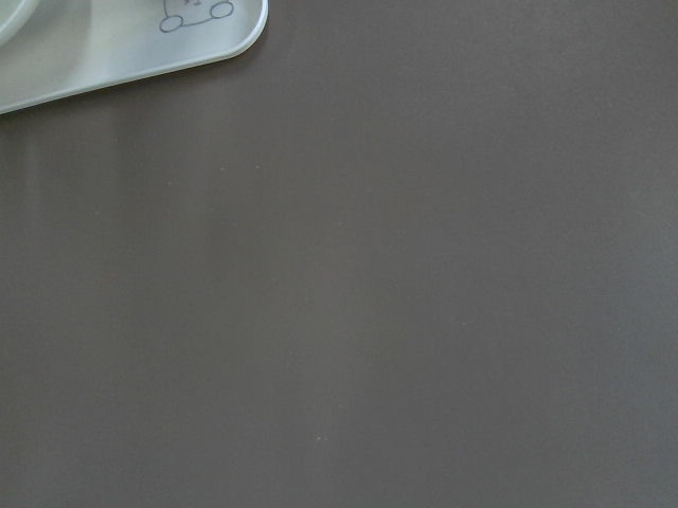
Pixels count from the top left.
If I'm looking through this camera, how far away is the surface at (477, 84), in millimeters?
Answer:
I'd estimate 309 millimeters.
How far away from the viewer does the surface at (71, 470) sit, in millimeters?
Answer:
Its depth is about 357 millimeters.
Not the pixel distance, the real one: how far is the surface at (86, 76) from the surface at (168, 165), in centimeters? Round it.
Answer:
It's about 10 centimeters.
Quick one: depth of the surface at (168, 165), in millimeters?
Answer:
Looks like 358 millimeters.
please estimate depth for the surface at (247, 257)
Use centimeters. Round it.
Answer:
Roughly 34 centimeters.
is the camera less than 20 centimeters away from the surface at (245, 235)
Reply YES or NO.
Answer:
NO
